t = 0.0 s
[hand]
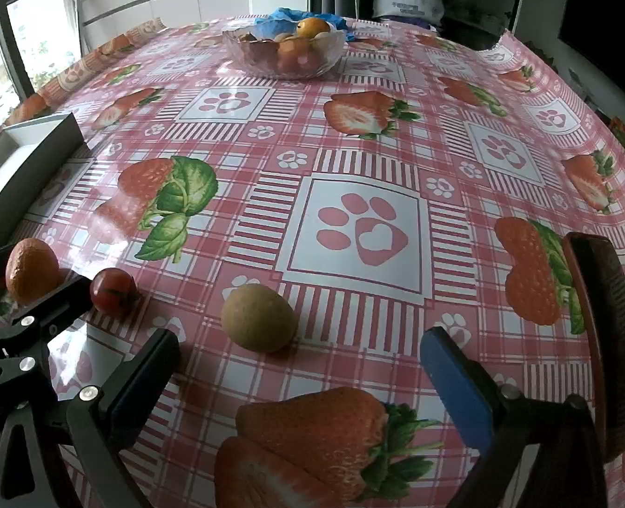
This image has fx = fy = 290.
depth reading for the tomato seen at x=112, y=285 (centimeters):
10.4
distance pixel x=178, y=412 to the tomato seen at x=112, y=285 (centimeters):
6.2
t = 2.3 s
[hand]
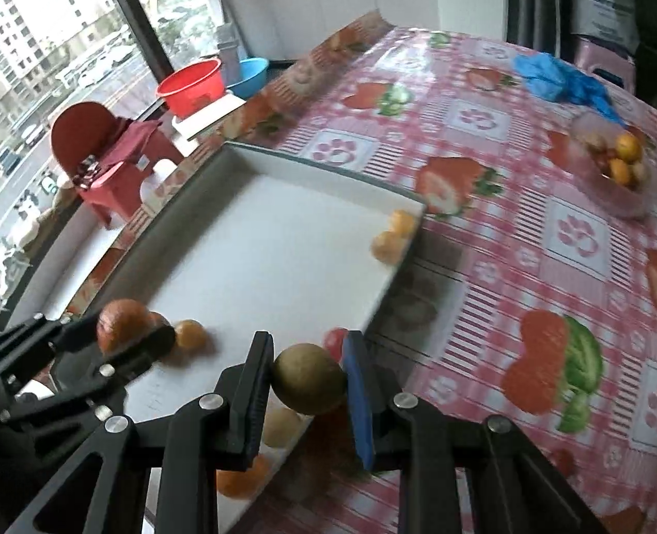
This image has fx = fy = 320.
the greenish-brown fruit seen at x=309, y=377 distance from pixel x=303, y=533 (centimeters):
14.3
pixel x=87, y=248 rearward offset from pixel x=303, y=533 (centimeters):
102.3
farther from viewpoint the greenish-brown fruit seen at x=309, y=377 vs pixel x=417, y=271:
pixel x=417, y=271
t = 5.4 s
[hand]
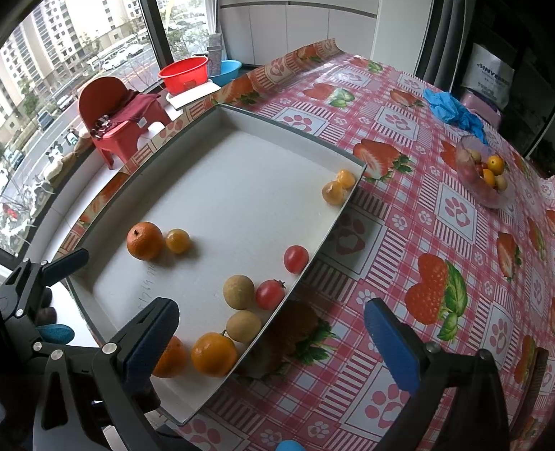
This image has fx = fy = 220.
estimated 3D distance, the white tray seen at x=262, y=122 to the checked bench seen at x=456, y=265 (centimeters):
29.0
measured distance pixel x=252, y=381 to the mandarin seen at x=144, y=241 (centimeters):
15.8
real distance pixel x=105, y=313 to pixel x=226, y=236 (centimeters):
16.4
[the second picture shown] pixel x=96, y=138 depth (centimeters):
94.8
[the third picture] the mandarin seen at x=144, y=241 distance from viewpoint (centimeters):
17.7
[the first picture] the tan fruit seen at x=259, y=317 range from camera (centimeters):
9.8
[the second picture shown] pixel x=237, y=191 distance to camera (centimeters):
30.7
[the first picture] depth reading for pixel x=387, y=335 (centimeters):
11.7
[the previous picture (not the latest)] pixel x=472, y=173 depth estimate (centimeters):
27.5
